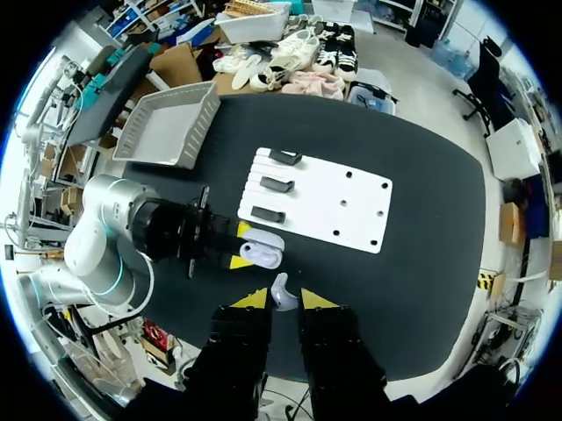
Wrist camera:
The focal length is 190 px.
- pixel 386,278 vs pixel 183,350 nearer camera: Pixel 386,278
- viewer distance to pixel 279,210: 363 mm
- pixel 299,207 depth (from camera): 360 mm
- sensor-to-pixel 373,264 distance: 340 mm
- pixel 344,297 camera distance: 342 mm
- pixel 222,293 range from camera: 373 mm
